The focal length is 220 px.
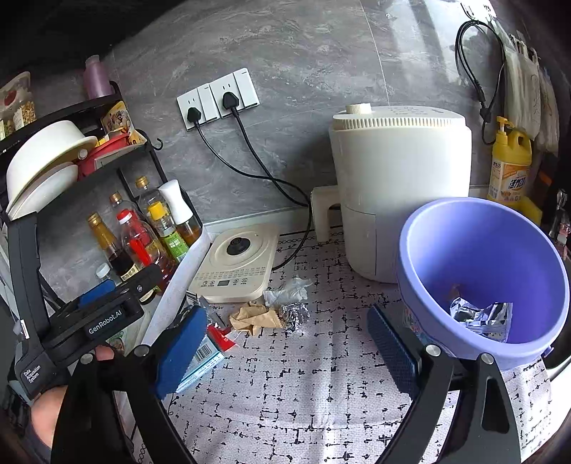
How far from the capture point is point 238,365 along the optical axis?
28.6 cm

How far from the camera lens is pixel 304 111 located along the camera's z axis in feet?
1.240

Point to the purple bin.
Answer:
(482, 282)

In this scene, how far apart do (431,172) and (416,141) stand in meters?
0.040

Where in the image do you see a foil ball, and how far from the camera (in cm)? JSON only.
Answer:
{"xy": [294, 314], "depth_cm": 29.6}

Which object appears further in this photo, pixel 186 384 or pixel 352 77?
pixel 352 77

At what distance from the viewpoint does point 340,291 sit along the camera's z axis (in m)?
0.348

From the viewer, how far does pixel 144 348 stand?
7.2 centimetres

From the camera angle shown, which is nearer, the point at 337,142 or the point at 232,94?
the point at 337,142

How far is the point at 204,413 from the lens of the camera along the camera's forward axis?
225 mm

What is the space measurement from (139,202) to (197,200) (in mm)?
157

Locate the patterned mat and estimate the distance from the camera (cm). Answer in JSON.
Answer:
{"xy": [314, 361], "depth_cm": 26.4}

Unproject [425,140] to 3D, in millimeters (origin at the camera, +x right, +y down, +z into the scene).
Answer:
(147, -109, 177)

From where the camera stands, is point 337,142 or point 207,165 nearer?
point 337,142

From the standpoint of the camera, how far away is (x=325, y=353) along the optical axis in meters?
0.269

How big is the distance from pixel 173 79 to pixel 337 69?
354mm

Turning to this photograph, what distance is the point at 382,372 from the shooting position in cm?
22.3

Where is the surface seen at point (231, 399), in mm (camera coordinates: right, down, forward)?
(-75, 214, 242)

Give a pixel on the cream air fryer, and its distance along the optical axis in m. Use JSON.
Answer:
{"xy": [400, 186], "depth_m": 0.220}

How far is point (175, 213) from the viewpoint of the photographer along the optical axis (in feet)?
1.553

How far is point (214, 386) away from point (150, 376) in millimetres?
259
